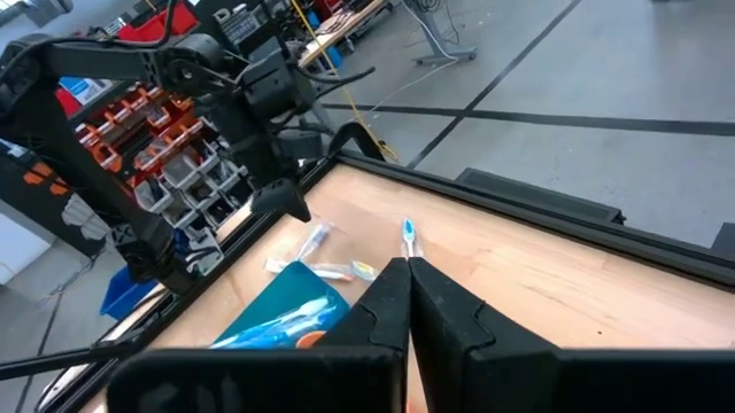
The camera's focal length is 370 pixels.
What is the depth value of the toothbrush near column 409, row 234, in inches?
19 inches
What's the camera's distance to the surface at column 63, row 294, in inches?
148 inches
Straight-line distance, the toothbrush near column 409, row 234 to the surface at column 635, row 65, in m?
1.97 meters
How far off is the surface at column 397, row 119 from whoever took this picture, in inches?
110 inches
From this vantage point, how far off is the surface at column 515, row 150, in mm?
1825 millimeters
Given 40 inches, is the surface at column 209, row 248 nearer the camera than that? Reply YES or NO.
YES
